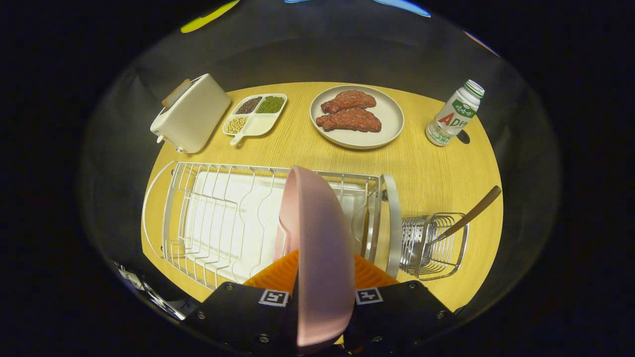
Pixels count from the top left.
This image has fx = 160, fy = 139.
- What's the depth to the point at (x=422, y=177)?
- Approximately 265 mm
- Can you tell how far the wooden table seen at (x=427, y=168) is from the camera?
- Approximately 270 mm
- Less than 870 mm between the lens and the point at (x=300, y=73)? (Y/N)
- Y
